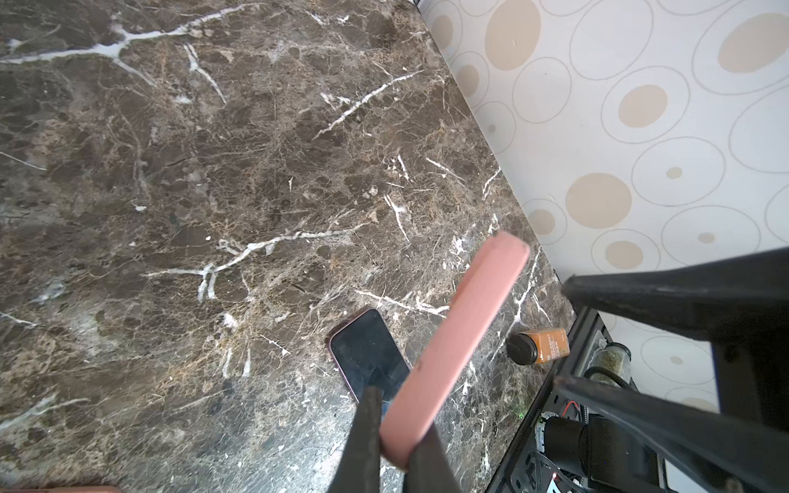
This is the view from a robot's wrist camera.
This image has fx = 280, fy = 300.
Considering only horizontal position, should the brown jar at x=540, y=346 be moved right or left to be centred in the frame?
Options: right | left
left
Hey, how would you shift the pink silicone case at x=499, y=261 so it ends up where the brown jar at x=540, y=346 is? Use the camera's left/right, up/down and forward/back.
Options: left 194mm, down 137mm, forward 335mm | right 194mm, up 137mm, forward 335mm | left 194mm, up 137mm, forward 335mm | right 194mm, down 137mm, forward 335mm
right 194mm, down 137mm, forward 335mm
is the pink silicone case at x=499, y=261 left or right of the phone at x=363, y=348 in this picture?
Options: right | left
right
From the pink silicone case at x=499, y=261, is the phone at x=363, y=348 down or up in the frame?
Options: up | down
down
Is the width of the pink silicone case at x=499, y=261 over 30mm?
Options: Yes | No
No
